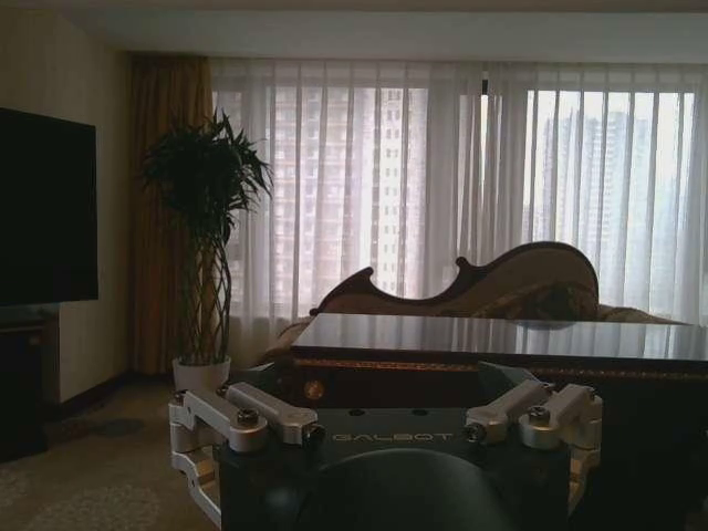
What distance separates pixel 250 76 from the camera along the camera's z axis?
3083mm

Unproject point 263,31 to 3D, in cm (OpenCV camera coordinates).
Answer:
(-52.5, -138.5, 250.0)

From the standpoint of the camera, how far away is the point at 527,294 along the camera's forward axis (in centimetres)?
230.1

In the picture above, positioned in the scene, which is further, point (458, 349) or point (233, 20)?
point (233, 20)

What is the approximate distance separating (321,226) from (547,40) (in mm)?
1815

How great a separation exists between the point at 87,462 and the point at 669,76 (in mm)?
4229

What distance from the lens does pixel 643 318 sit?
1995 mm

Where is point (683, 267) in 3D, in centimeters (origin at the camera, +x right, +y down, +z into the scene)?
(235.4, -2.8, 309.0)

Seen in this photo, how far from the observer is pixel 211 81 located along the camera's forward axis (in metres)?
3.07

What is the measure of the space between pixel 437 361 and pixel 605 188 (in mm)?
2794

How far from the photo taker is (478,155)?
3080 millimetres

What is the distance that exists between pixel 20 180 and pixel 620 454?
8.300ft

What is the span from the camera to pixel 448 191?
3099mm

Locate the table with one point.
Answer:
[498, 339]

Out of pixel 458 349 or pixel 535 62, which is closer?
pixel 458 349

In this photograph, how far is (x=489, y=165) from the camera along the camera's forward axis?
3.09 metres

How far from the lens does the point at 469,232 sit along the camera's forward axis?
10.222ft

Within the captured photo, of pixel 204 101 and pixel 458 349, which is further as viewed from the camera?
pixel 204 101
